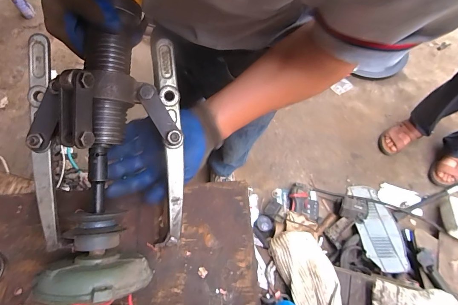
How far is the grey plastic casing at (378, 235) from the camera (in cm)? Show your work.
Opposite edges: (364, 186), (393, 274)
Physical span: about 36.6 cm
Apparent span = sqrt((393 - 364)^2 + (274 - 186)^2) = 93 px
Focal length: about 300 px
Distance = focal length * physical span / apparent span = 300 * 36.6 / 93 = 118.1 cm
